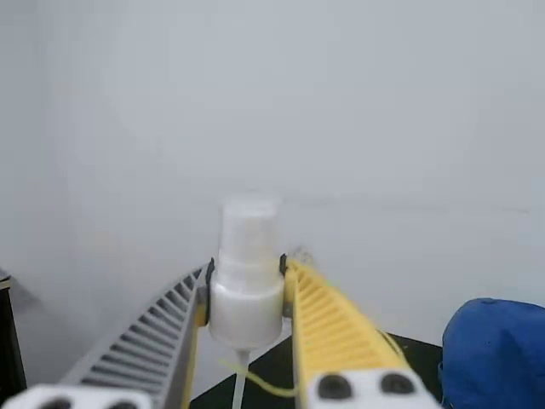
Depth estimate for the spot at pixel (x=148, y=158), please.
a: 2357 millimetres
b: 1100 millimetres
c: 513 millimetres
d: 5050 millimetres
b
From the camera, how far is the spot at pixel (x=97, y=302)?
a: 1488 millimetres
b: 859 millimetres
a
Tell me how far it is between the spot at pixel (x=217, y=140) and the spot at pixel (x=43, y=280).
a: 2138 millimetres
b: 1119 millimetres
b
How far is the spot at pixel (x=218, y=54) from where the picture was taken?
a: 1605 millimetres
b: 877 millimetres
b
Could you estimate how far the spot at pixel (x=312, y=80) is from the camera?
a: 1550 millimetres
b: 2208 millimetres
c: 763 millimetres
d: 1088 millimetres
c
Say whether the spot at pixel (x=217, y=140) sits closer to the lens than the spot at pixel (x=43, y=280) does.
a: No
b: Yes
b
